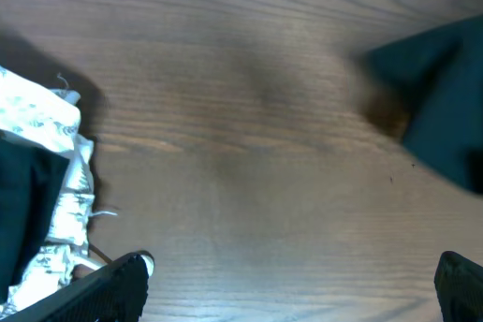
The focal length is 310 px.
What's the lateral misalignment of the black garment near (24, 169) relative to the jaws? Measure in millimeters.

left: 208

The black garment near (24, 169) — how far ahead of the fingertips along the approach axis? Measure in millimeters. Number only.

141

